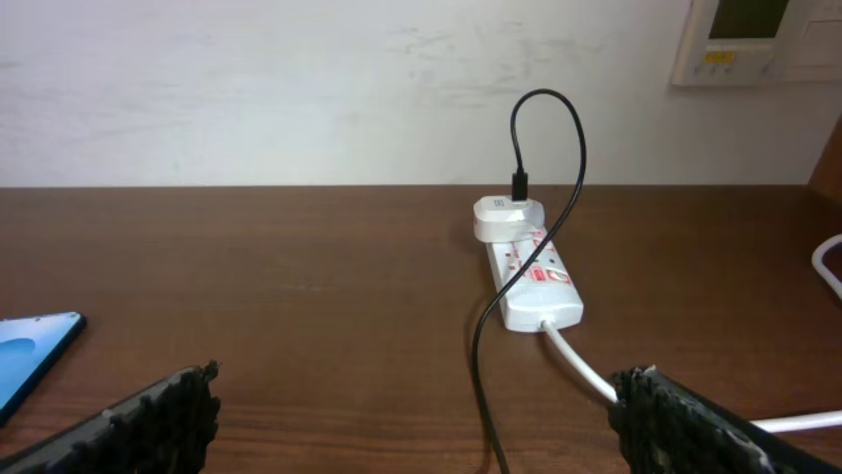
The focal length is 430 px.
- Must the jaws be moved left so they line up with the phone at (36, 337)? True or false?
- True.
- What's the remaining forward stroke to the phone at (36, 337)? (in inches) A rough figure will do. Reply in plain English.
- Around 8 inches forward.
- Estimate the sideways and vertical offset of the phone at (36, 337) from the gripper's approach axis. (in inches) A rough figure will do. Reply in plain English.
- Move the gripper 12 inches left and 6 inches down.
